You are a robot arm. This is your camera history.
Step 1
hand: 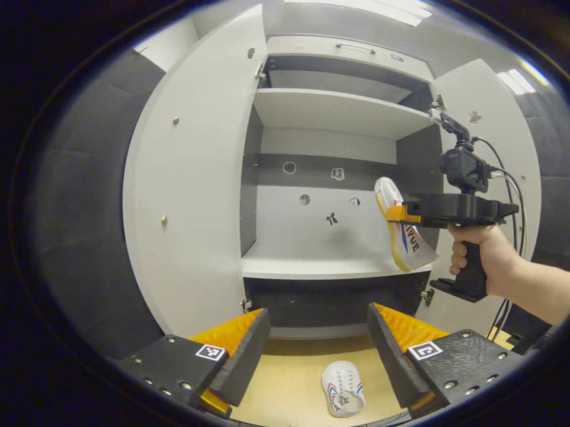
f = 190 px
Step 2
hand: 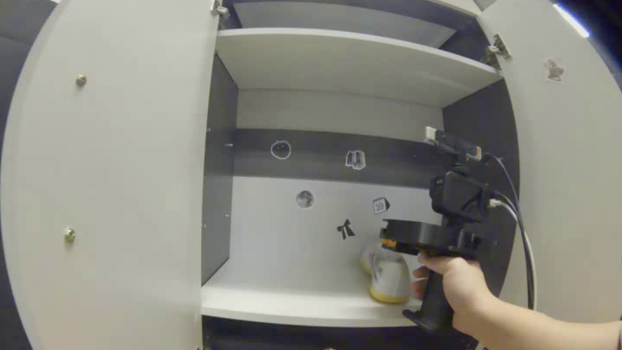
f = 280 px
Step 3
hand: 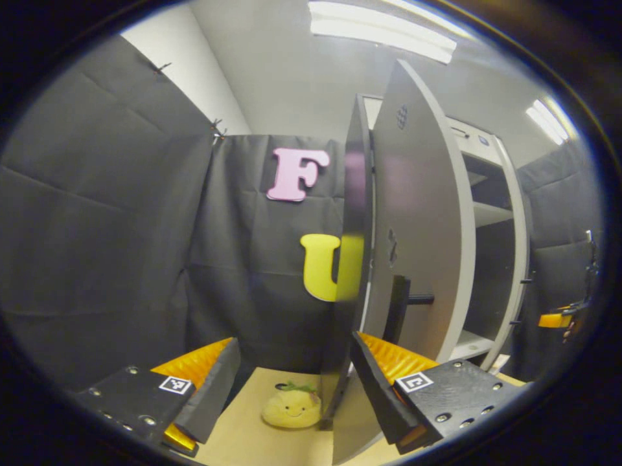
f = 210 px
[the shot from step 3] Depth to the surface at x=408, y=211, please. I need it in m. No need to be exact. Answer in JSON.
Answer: {"estimate_m": 0.26}
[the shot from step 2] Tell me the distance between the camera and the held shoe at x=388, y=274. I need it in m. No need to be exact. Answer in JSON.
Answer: {"estimate_m": 0.38}
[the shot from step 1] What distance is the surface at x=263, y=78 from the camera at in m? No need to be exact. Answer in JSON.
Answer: {"estimate_m": 0.35}
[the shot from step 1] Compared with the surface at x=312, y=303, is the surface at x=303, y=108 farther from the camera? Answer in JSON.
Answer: {"estimate": false}
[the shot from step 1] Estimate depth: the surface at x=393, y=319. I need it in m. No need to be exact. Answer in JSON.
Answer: {"estimate_m": 0.09}
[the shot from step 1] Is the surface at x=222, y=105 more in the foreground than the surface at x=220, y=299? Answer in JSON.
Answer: {"estimate": true}
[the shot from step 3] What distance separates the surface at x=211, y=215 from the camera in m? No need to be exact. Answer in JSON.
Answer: {"estimate_m": 0.99}
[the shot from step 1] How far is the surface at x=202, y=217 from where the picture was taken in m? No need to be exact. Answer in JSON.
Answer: {"estimate_m": 0.23}
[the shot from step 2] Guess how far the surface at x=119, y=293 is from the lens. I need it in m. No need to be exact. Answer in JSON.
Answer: {"estimate_m": 0.15}
